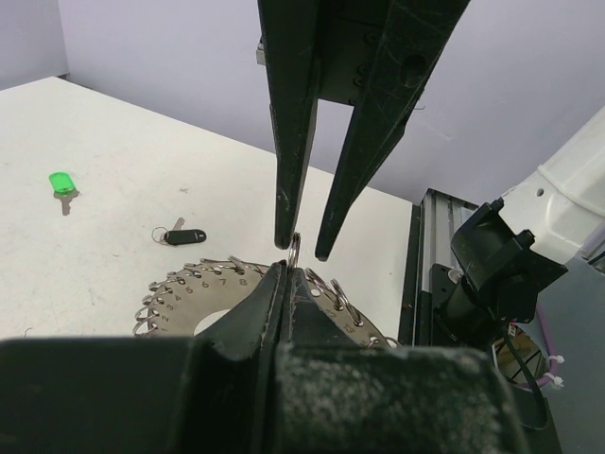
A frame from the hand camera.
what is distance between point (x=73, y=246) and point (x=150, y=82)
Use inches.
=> 16.8
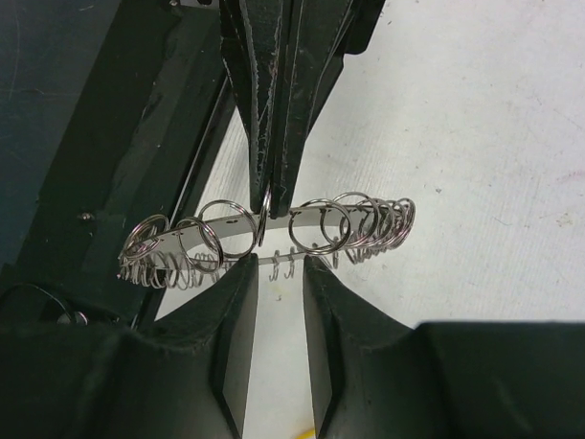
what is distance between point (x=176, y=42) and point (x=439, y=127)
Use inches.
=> 11.4
